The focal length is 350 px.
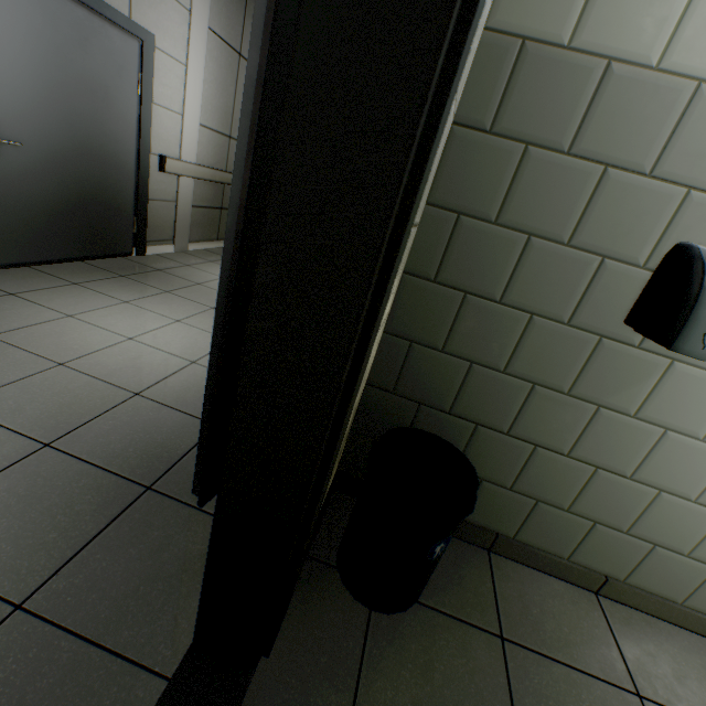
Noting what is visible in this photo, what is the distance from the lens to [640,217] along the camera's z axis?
1127 millimetres

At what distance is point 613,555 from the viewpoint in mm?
1552

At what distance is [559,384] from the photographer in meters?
1.36

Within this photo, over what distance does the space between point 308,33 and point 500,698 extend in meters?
1.77

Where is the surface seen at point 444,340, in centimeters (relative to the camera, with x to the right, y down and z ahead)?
(36, -5, 140)

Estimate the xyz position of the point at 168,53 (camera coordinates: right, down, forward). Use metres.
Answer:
(-1.95, -3.16, 3.72)

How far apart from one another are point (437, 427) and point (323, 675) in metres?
0.92

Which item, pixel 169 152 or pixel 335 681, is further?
pixel 169 152

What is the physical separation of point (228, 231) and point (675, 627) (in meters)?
2.46

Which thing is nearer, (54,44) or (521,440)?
(521,440)

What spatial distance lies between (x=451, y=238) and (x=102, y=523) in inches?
64.6

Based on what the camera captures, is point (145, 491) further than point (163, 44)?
No

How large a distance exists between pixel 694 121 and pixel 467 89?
66 cm

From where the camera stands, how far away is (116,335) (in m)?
2.48

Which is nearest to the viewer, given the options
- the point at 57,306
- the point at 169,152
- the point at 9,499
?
the point at 9,499

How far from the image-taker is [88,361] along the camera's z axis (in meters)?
2.13

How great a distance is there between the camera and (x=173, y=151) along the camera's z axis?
4.24 m

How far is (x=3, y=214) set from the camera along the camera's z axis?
2791 millimetres

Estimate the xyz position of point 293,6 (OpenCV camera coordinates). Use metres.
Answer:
(-0.14, -0.84, 0.86)

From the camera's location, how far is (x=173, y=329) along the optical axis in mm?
2799

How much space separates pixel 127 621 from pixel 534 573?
1627 millimetres

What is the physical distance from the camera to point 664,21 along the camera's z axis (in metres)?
0.97

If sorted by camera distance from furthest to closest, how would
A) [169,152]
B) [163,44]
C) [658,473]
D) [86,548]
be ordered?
[169,152], [163,44], [658,473], [86,548]
